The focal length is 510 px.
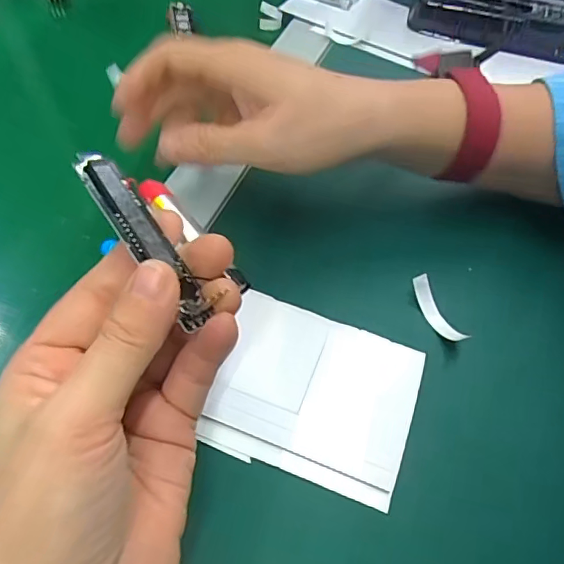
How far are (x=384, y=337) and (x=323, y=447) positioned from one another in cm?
6.6

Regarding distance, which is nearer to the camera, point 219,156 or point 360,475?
point 360,475

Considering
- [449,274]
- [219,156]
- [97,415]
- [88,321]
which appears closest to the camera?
[97,415]

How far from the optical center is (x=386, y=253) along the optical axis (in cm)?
30.1

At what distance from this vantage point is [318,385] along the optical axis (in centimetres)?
24.7

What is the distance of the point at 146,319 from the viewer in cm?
15.1

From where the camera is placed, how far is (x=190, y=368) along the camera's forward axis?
0.582 ft

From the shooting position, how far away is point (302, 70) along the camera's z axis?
9.28 inches

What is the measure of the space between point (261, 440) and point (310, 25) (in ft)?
1.126

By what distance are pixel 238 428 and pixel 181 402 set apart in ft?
0.185

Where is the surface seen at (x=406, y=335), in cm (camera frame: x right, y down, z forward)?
(6.5, 2.8, 26.4)

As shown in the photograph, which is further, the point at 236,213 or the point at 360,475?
the point at 236,213

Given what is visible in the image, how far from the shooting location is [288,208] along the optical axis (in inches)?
12.33

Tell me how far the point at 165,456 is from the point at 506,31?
40.4 centimetres

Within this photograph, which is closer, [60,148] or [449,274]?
[449,274]

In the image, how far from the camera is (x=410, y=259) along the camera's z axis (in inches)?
11.70

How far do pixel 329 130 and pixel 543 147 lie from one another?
116mm

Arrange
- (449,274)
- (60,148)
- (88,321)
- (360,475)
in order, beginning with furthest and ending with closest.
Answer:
(60,148) > (449,274) > (360,475) > (88,321)

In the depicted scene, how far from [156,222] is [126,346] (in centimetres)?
5.0

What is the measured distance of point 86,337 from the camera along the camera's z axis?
0.575 feet

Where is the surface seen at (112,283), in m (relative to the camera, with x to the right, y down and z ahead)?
(-0.058, 0.001, 0.175)

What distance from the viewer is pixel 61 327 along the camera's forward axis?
0.173m

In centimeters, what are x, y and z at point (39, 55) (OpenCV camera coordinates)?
(-35.3, -32.9, 74.6)
